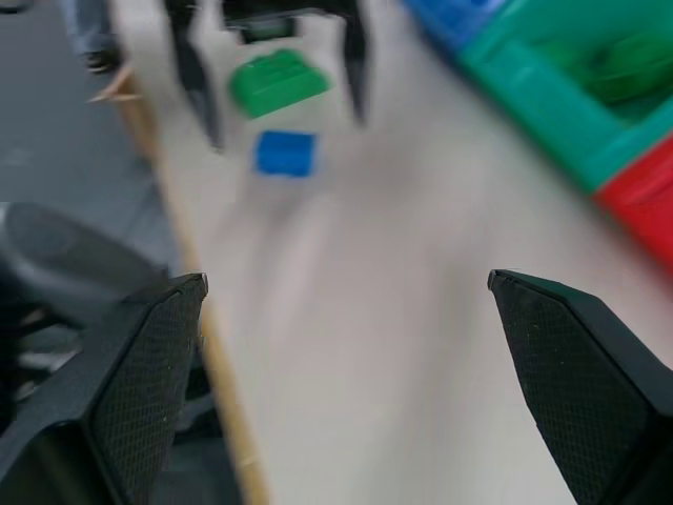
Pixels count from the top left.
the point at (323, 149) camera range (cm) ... 24.7
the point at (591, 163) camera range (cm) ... 19.5
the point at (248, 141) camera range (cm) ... 25.1
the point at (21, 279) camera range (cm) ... 30.3
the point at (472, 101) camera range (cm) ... 27.1
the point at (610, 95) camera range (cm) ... 26.0
